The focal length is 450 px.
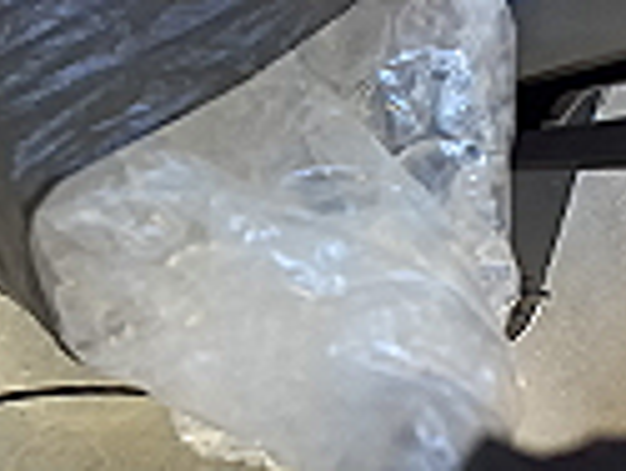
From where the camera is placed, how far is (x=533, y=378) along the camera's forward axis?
962 millimetres

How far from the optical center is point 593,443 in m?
0.08

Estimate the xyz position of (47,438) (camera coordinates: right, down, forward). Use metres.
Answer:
(-0.357, 0.275, 0.636)

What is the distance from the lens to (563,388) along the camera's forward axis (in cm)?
99.2

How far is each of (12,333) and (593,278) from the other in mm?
1091

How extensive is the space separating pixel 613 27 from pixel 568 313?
93.3 cm

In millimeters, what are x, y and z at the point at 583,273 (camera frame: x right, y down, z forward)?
(604, 84, 979)

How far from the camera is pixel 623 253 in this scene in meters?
1.01

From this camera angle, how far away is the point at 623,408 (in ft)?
3.47

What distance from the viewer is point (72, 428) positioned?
646mm

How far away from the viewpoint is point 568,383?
3.259 ft

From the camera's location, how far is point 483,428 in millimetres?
116

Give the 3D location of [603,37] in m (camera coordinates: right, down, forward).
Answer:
(0.130, -0.089, 0.196)

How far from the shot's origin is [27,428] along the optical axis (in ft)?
2.06

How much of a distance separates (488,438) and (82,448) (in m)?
0.70
